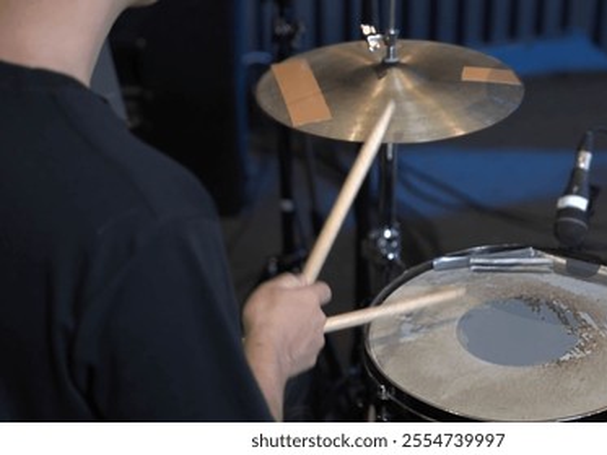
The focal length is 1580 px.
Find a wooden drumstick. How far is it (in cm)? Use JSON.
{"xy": [347, 195], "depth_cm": 172.8}
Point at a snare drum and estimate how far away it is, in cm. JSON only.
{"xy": [528, 343], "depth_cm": 190.8}
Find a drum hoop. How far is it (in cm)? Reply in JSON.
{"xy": [601, 413], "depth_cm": 177.2}
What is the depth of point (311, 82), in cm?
208.7
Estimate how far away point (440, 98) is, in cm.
204.8
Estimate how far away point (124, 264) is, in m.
1.31
